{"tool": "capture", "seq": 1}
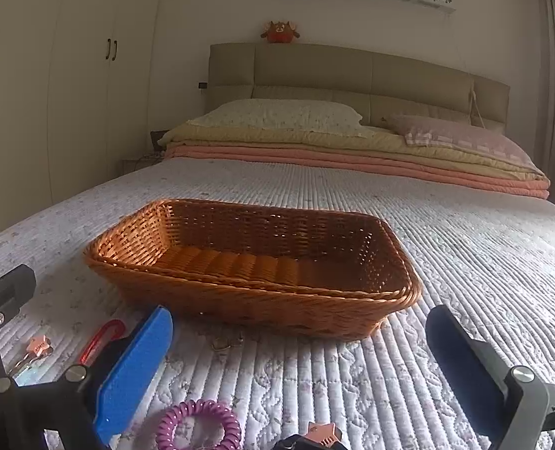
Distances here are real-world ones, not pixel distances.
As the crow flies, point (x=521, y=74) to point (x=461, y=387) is 2.38 meters.
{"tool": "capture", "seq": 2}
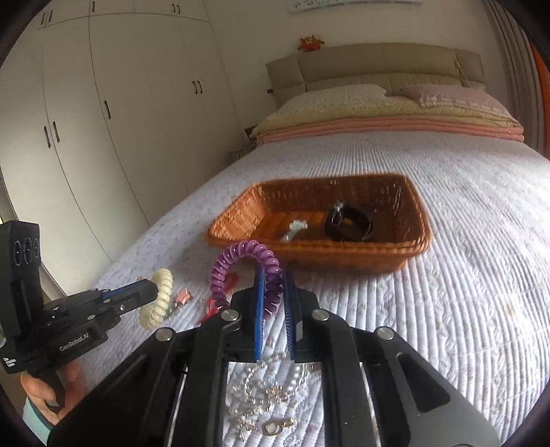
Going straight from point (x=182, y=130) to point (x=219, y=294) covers 1.58 meters.
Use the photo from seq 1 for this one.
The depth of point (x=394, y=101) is 1.53 meters.
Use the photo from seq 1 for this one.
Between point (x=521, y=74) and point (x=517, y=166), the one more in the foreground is point (x=517, y=166).
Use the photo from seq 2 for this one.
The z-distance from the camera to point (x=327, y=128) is 1.01 meters.
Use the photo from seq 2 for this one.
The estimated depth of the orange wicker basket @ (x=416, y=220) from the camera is 0.20 meters.
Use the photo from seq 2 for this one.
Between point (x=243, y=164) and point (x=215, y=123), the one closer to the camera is point (x=243, y=164).
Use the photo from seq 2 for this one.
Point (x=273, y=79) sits 1.47 meters from the camera.
